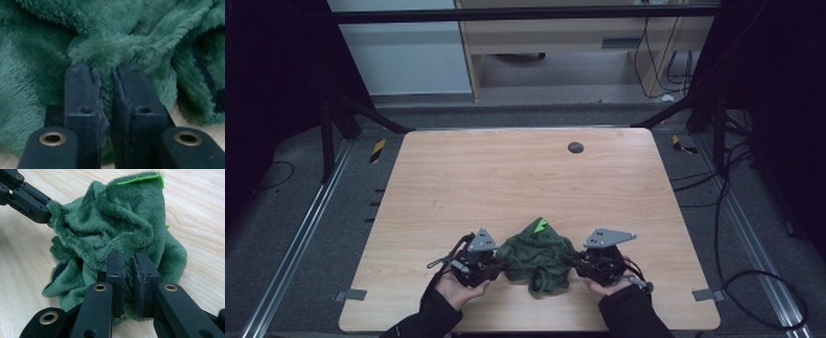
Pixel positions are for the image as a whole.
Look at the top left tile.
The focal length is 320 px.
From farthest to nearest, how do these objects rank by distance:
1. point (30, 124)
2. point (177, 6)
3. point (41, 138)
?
point (177, 6) → point (30, 124) → point (41, 138)

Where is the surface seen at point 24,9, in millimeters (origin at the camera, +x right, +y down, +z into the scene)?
(-28, -24, 99)

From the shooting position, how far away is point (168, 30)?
0.11 metres

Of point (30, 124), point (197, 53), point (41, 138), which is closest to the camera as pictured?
point (41, 138)

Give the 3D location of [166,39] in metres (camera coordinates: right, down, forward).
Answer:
(0.017, -0.015, 0.105)

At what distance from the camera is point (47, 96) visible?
0.319ft

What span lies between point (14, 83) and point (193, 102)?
92 mm

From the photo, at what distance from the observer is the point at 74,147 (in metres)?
0.07

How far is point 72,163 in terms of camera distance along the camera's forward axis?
6.4 cm

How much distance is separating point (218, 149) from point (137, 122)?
0.02 metres

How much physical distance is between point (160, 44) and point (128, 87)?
0.078ft

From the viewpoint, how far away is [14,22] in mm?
98

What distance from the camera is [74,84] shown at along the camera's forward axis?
0.287 ft

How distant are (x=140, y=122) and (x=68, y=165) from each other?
0.073ft

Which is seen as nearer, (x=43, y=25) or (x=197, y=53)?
(x=43, y=25)

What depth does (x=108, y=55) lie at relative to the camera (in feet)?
0.32

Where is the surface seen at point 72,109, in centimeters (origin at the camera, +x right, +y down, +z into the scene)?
(-1.0, 0.6, 7.9)

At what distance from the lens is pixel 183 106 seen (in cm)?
16.4

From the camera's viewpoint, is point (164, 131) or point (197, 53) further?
point (197, 53)

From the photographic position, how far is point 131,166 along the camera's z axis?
0.08 m

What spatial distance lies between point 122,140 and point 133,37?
0.113 ft

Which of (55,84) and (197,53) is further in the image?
(197,53)
